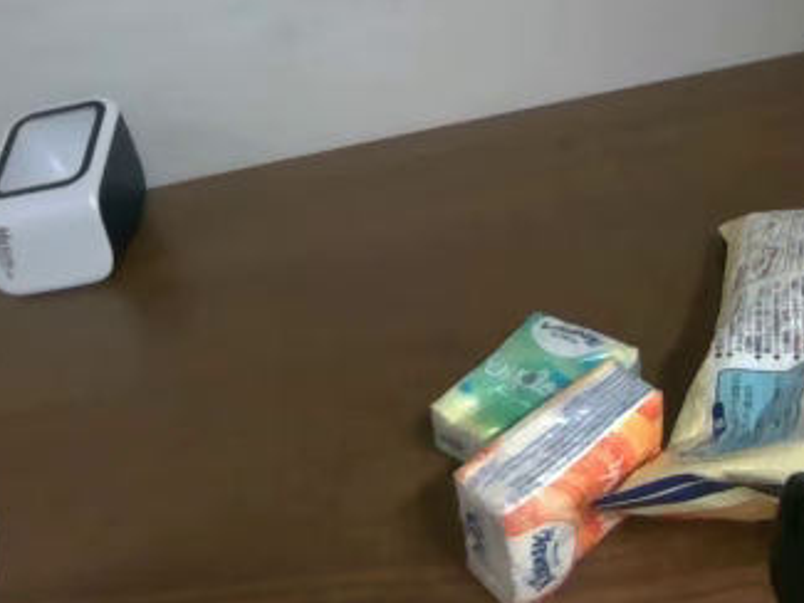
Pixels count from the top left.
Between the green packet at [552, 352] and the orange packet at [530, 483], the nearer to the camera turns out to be the orange packet.
